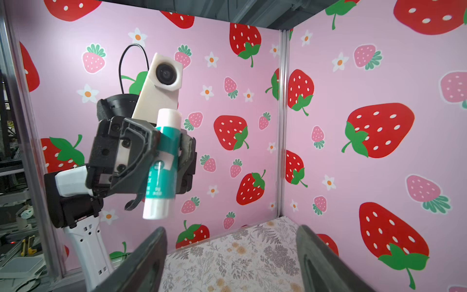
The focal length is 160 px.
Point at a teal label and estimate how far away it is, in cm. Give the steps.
Pixel: (161, 189)
Endpoints: (160, 198), (169, 127)
Apparent size = sqrt((169 - 160)^2 + (198 - 127)^2) = 72 px
Actual size ≈ 4.9 cm
Depth = focal length * actual size / apparent size = 160 * 4.9 / 72 = 10.9 cm
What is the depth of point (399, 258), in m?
0.478
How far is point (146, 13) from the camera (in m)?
0.592
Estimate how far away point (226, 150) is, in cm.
78.9
